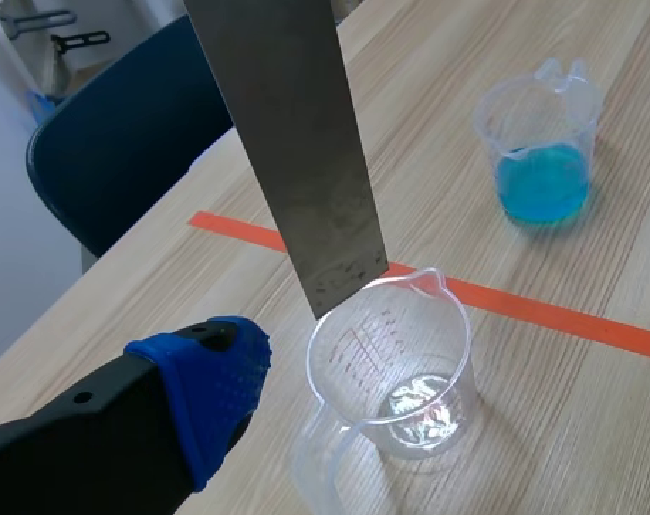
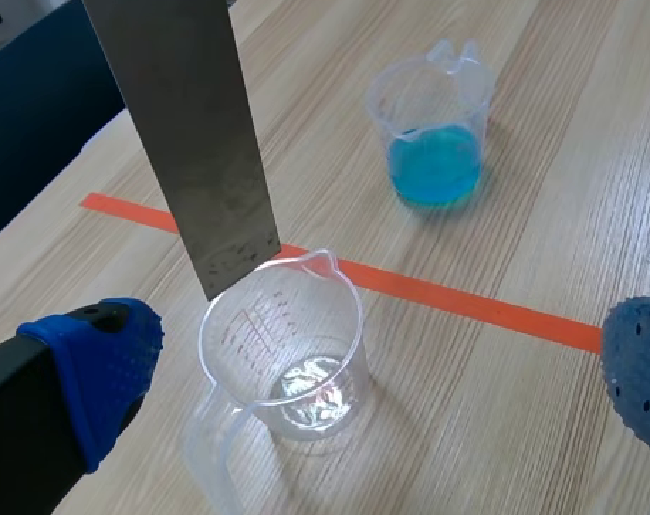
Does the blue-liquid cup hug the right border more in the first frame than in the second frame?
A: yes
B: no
A
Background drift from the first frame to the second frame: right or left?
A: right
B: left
B
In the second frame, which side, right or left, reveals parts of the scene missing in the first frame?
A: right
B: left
A
